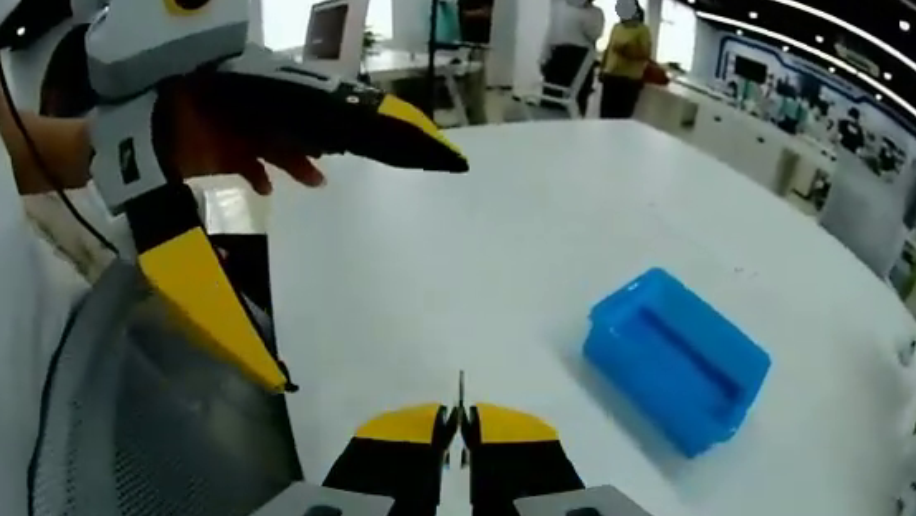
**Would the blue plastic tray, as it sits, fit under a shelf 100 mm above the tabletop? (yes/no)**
Yes.

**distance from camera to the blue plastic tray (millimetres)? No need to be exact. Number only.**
272

